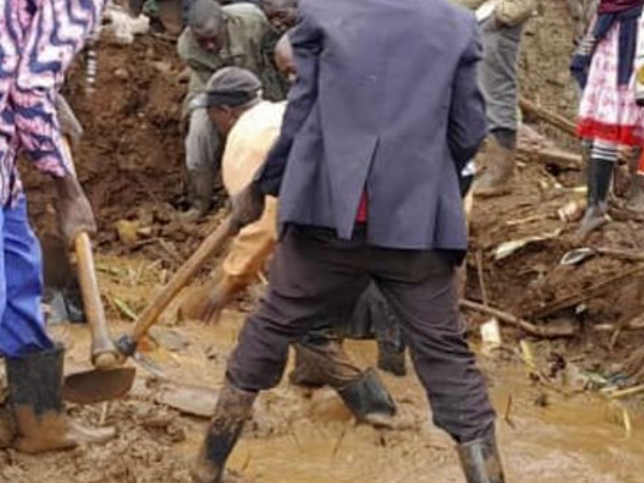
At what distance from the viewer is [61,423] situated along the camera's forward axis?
15.6 feet

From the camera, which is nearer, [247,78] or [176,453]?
[176,453]

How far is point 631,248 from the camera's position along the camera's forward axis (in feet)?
23.2

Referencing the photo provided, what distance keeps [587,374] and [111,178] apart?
3.52m

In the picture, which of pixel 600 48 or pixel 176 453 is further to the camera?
pixel 600 48

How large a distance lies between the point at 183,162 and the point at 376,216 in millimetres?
5015

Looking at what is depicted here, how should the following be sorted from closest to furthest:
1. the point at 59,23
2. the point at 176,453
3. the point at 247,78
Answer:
the point at 59,23, the point at 176,453, the point at 247,78

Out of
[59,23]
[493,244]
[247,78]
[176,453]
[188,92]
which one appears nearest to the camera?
[59,23]

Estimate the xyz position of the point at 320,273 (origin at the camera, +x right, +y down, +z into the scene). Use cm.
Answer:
(-1, 10, 431)

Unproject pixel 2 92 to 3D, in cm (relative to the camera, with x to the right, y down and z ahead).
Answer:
(-96, -44, 410)

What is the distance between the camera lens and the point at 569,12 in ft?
37.5

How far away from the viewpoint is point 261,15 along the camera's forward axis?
27.2 feet

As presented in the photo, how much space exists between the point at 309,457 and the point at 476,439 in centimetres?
150

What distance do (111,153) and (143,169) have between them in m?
0.23

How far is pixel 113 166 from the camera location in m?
8.84

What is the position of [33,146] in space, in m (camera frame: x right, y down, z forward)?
(-0.90, -0.30, 4.28)

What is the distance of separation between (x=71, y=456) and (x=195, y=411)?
79 centimetres

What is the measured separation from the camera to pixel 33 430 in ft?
15.5

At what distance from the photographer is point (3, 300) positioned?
13.8 feet

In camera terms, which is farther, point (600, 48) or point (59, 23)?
point (600, 48)

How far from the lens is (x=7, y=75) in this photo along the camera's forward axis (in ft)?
13.4

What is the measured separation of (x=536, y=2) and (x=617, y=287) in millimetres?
1634

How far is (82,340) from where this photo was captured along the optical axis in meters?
6.39
